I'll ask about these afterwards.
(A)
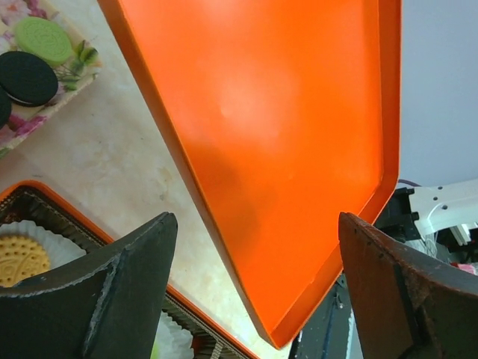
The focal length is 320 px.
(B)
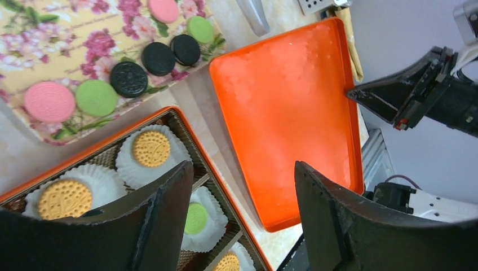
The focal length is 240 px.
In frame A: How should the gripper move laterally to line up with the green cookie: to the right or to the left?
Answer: left
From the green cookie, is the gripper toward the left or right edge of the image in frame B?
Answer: right
